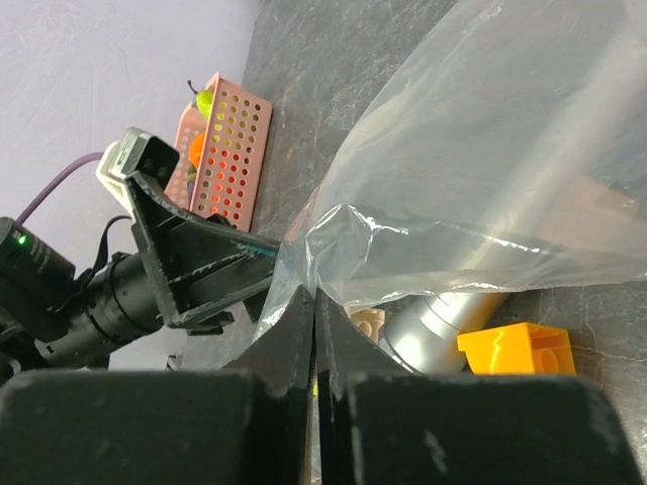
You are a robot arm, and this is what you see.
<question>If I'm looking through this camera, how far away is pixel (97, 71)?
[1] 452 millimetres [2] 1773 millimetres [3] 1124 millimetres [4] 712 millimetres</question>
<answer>4</answer>
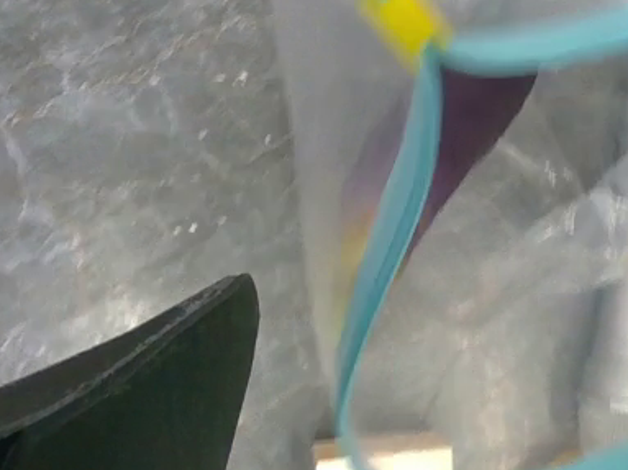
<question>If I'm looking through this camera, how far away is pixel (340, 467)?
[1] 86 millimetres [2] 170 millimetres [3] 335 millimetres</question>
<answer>3</answer>
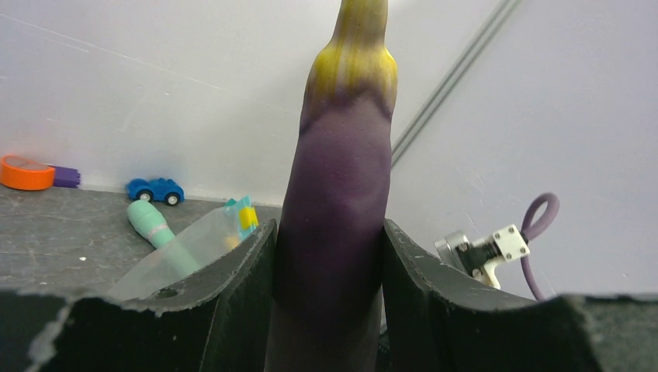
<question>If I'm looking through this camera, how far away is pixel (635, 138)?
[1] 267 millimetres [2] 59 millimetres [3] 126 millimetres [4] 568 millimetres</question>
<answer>4</answer>
